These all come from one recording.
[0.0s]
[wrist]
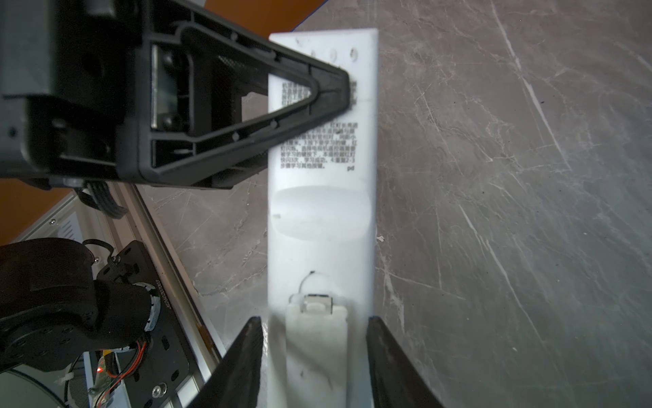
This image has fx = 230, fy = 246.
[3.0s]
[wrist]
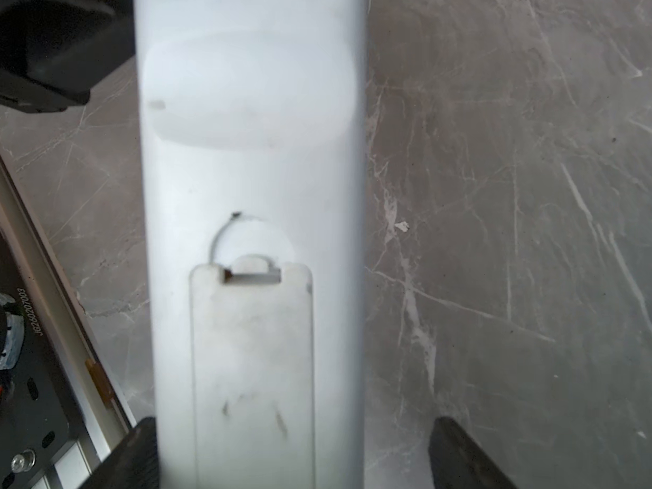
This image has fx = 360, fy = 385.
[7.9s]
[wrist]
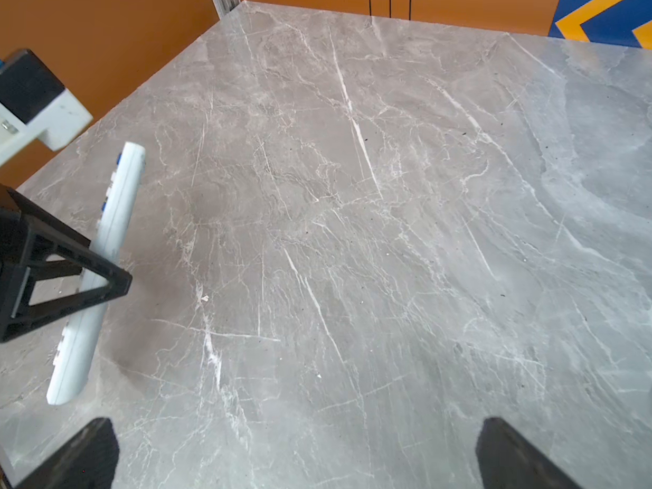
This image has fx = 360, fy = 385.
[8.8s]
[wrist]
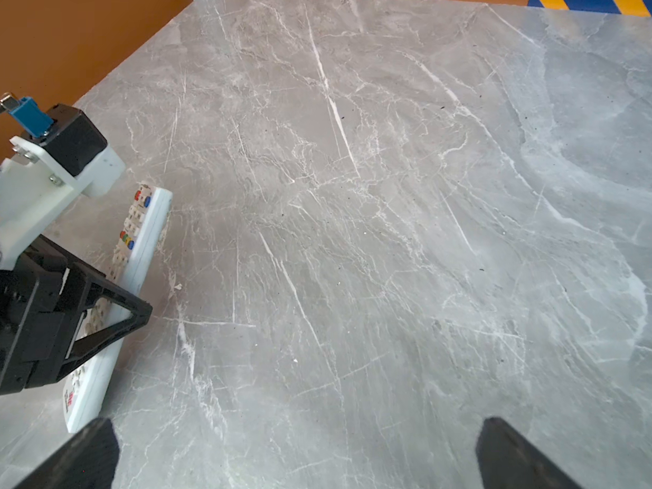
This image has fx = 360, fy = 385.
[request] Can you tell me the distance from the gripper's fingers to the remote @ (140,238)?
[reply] 21.1cm
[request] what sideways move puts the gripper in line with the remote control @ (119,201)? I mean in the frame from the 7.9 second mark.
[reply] 12.4cm to the left
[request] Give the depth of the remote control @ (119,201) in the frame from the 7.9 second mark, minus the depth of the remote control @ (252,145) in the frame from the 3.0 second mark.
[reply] 17.8cm
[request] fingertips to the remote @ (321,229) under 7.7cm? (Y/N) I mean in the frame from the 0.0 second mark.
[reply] Y
